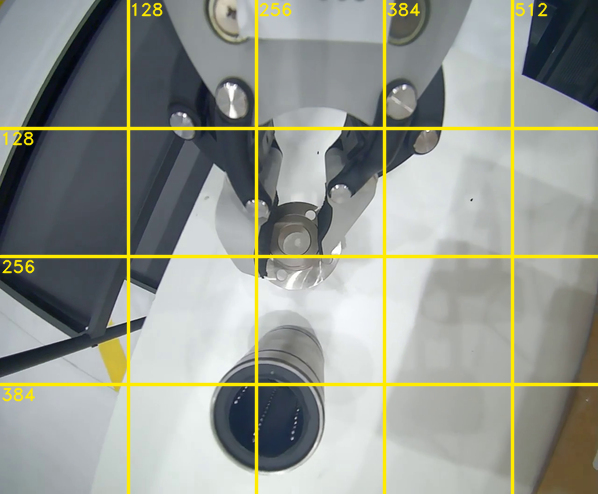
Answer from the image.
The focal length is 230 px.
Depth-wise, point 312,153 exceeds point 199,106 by 112 mm.
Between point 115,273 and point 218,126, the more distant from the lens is point 115,273.
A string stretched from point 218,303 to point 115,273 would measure 370 mm.
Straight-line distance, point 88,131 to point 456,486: 763 mm.
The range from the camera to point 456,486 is 147 mm.
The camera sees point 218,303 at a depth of 167 mm.
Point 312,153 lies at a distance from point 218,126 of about 126 mm.
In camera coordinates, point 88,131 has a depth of 419 mm.
